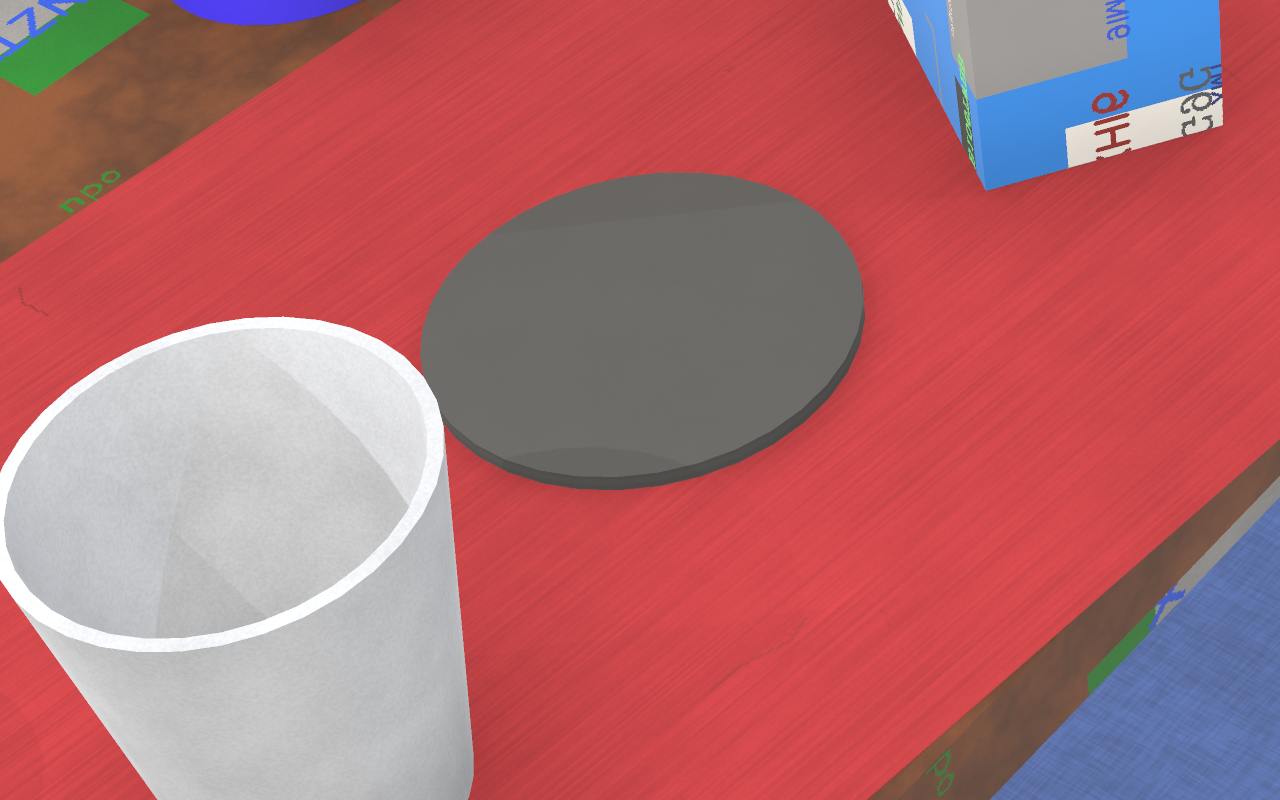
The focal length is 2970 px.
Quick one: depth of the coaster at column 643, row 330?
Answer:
65.6 cm
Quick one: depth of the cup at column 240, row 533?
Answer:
57.4 cm
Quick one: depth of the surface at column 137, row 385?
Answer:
55.0 cm
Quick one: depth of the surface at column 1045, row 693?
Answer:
58.7 cm
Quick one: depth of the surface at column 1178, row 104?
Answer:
67.2 cm
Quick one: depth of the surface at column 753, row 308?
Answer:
65.5 cm
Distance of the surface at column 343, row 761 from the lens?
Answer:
52.7 cm
